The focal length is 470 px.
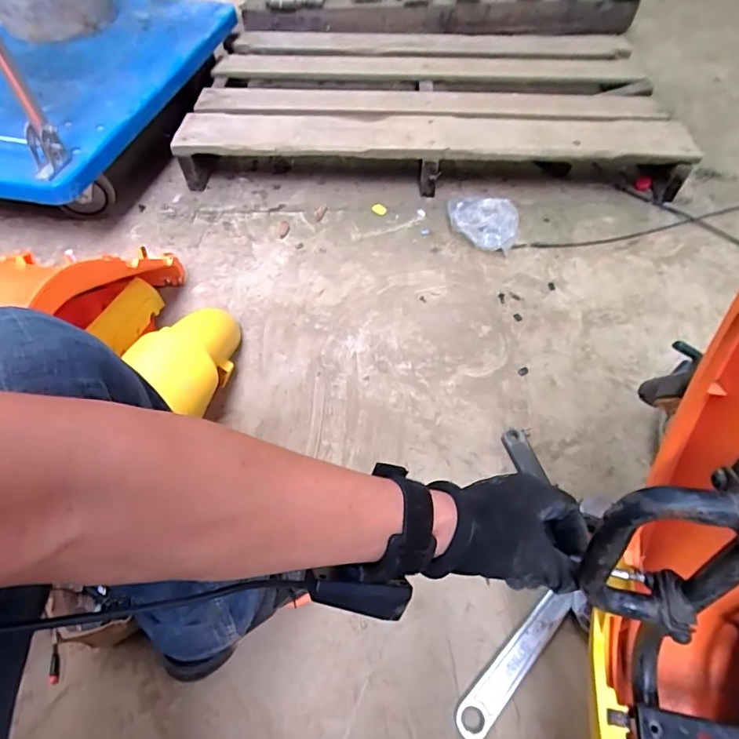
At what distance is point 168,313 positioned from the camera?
34.91 inches

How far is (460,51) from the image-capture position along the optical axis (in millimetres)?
1235

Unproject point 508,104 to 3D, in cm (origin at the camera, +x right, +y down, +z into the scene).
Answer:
(32.4, -61.6, 108.9)

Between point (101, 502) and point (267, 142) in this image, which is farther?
point (267, 142)

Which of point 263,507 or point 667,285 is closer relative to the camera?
point 263,507

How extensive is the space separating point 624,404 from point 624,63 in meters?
1.019

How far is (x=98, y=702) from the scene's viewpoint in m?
0.547

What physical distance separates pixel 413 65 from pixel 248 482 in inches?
52.09

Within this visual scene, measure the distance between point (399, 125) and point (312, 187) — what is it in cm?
23.5

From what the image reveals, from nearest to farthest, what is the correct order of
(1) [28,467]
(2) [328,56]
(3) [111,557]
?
(1) [28,467]
(3) [111,557]
(2) [328,56]

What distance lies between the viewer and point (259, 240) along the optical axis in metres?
1.000

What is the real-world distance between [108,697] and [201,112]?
3.646 feet

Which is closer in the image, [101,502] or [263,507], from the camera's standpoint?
[101,502]

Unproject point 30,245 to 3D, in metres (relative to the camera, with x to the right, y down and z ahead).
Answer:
(-0.723, -0.265, 0.998)

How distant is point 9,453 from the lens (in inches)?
7.01

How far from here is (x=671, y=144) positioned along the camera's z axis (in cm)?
102.1

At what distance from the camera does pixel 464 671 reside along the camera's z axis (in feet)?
1.836

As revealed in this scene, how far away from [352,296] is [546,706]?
0.684 meters

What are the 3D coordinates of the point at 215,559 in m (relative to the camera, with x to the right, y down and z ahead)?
(-0.077, 0.095, 0.233)

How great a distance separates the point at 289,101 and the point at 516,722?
122.6 centimetres

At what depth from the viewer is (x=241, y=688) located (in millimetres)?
551

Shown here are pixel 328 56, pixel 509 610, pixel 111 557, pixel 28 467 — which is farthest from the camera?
pixel 328 56

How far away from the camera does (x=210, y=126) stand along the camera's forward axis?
40.94 inches
